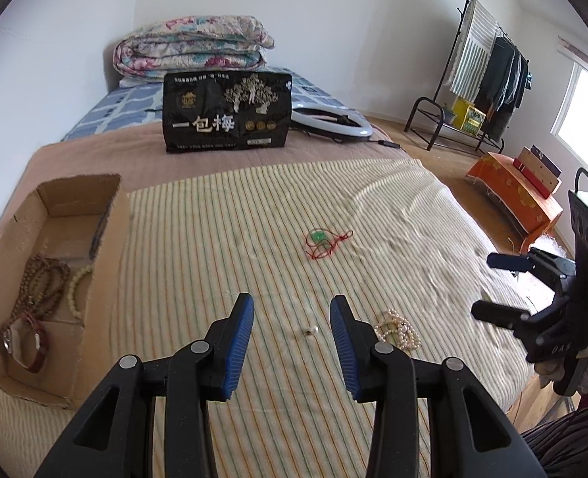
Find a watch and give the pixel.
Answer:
(21, 344)

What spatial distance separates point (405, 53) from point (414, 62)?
14.0 cm

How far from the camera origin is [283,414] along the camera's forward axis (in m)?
0.17

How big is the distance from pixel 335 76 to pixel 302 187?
166.0 centimetres

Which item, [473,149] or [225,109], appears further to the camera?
[473,149]

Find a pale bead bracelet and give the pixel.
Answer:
[75, 281]

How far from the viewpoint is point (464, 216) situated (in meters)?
0.43

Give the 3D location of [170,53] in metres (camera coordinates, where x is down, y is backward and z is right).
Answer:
(-0.816, -0.733, -0.540)

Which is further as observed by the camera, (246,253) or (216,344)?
(246,253)

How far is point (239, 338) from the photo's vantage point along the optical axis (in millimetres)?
88

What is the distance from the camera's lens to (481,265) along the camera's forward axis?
34.1 centimetres

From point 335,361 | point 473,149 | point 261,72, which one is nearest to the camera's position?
point 335,361

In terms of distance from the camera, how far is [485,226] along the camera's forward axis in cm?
110.4

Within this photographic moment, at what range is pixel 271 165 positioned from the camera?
395mm

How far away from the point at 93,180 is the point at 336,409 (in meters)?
0.37

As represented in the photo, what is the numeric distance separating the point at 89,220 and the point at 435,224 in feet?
1.79

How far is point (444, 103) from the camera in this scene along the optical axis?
1.60m

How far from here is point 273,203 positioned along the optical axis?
13.35 inches

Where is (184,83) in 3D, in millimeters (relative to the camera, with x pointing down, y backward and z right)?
(-266, -324, -186)
